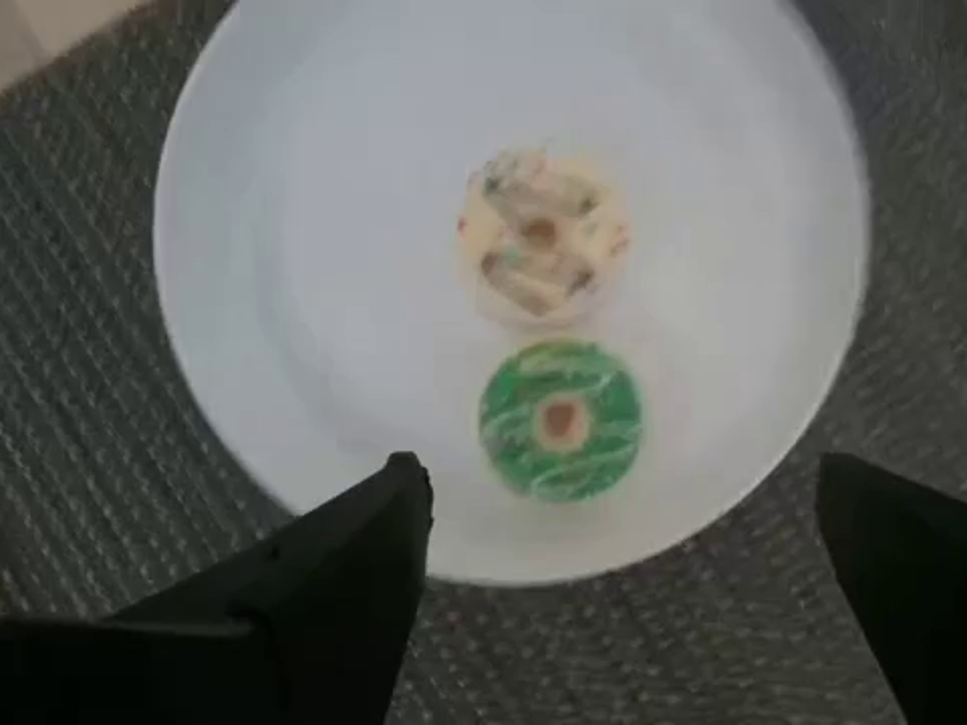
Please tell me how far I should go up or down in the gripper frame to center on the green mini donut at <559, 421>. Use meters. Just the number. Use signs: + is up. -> -0.020
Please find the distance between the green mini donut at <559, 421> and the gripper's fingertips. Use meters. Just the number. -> 0.070
